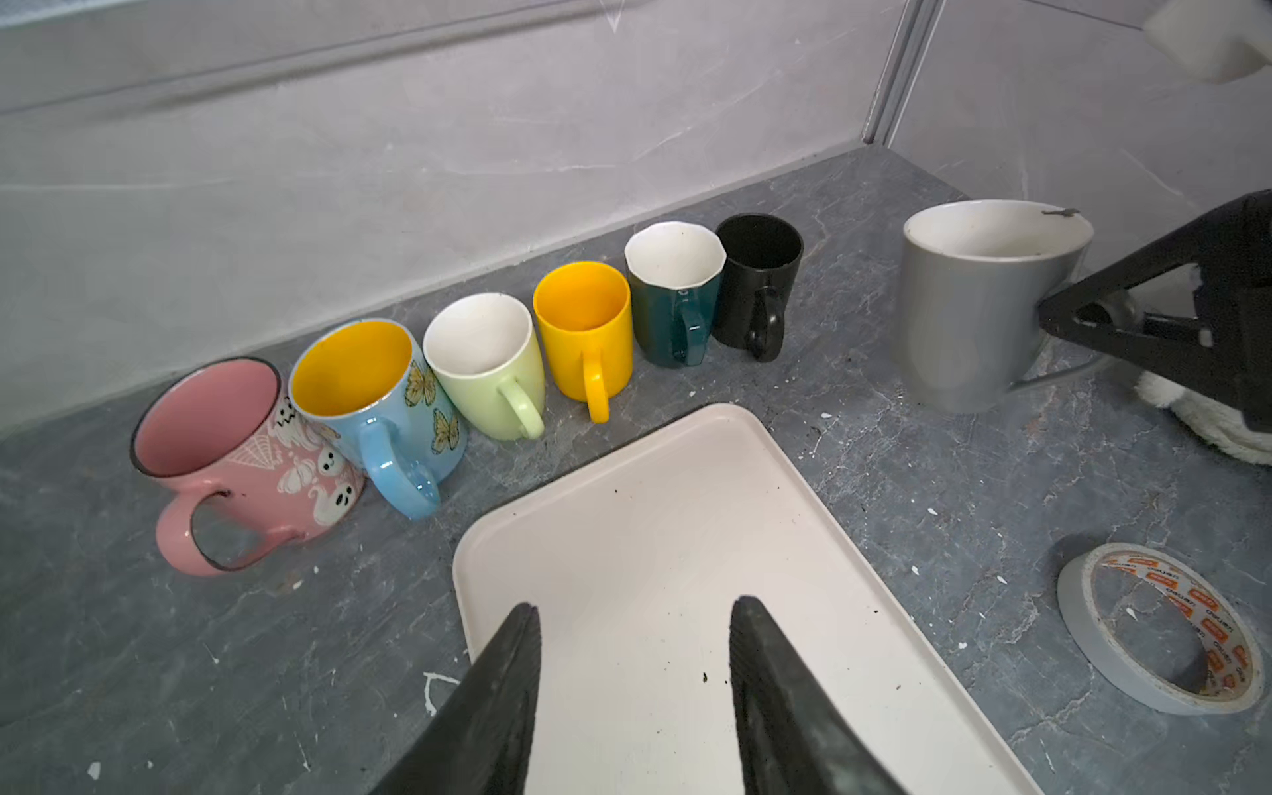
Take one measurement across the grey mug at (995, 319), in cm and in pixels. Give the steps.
Physical span ≈ 10.7 cm
Edges: (981, 200), (1005, 394)
Span in pixels = √((1005 - 981)² + (394 - 200)²) = 195 px
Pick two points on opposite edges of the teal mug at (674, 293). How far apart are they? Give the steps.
Physical span ≈ 7.3 cm
Edges: (631, 299), (718, 289)
Span in pixels = √((718 - 631)² + (299 - 289)²) = 88 px
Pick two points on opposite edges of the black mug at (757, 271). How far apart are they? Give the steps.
Physical span ≈ 13.0 cm
Edges: (755, 357), (760, 214)
Span in pixels = √((760 - 755)² + (357 - 214)²) = 143 px
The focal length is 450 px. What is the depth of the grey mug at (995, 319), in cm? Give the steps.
Distance from the camera = focal length · physical span / span in pixels = 450 · 10.7 / 195 = 24.7 cm
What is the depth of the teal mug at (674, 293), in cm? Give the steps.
Distance from the camera = focal length · physical span / span in pixels = 450 · 7.3 / 88 = 37.3 cm
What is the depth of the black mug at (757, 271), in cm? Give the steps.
Distance from the camera = focal length · physical span / span in pixels = 450 · 13.0 / 143 = 40.9 cm
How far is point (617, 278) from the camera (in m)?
0.38
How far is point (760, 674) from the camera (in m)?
0.07
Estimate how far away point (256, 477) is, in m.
0.29
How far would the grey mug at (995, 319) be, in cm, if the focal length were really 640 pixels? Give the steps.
Distance from the camera = focal length · physical span / span in pixels = 640 · 10.7 / 195 = 35.1 cm
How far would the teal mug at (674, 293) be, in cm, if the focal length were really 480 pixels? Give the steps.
Distance from the camera = focal length · physical span / span in pixels = 480 · 7.3 / 88 = 39.8 cm
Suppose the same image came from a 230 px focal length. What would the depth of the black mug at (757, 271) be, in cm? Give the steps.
Distance from the camera = focal length · physical span / span in pixels = 230 · 13.0 / 143 = 20.9 cm
